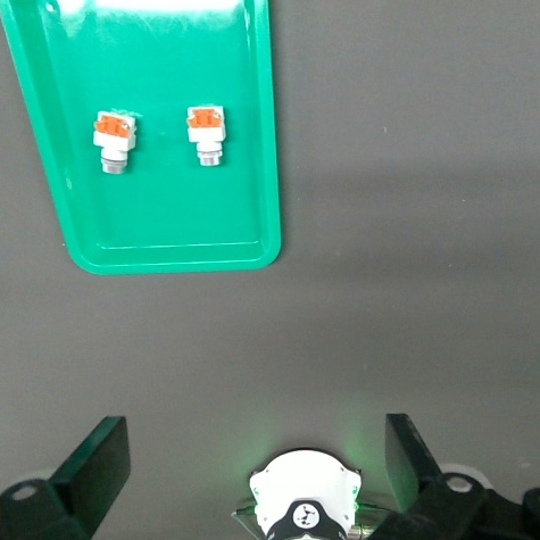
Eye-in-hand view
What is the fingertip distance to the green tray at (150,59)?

449 millimeters

